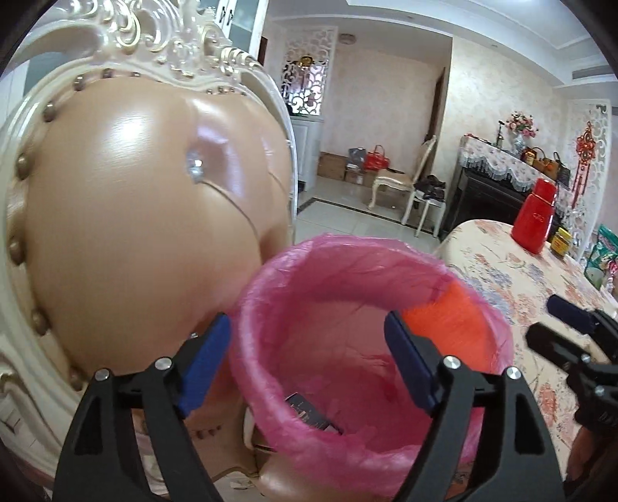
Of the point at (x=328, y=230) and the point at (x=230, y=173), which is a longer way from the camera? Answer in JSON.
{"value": "point at (x=328, y=230)"}
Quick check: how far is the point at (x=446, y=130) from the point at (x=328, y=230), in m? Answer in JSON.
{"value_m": 1.78}
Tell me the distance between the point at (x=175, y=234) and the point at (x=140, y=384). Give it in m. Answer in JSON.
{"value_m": 0.08}
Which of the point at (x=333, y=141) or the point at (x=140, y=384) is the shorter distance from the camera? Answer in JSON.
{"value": "point at (x=140, y=384)"}
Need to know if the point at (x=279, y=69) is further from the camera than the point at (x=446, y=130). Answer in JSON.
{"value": true}
